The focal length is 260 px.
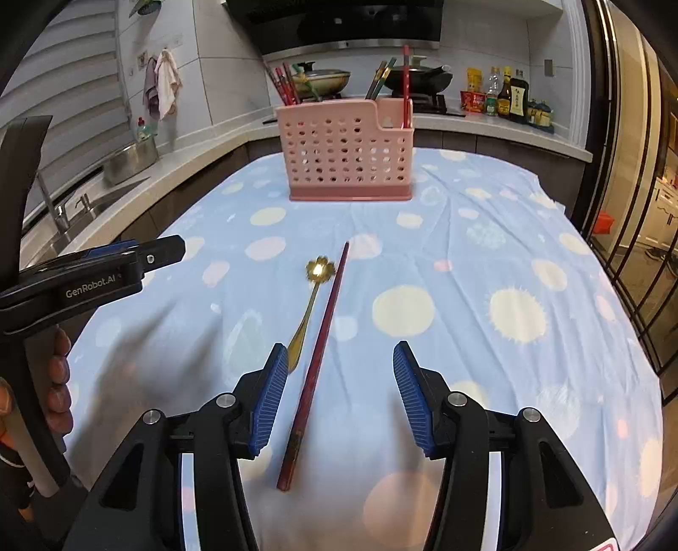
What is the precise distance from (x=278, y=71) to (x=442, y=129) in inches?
23.15

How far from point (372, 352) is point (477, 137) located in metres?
0.84

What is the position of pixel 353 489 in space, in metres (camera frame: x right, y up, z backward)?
(0.007, -0.116, -0.116)

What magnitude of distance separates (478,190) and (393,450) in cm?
40.7

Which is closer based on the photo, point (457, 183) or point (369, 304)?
point (369, 304)

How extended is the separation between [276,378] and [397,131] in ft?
1.04

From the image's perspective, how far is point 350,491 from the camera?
0.12 meters

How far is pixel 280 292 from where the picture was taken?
0.24 meters

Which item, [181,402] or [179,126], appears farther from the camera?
[179,126]

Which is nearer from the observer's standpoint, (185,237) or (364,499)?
(364,499)

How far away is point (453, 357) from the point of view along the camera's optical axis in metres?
0.17

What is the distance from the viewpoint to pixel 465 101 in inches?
35.23

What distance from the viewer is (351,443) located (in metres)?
0.14

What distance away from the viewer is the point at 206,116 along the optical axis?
741mm

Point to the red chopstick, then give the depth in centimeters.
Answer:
(323, 334), 20.0 centimeters

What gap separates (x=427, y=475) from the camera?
117 mm

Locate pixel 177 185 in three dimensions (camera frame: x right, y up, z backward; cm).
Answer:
(-40.2, 24.5, -52.5)

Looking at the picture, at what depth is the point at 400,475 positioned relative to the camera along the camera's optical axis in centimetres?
12.0

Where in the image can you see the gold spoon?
(311, 297)
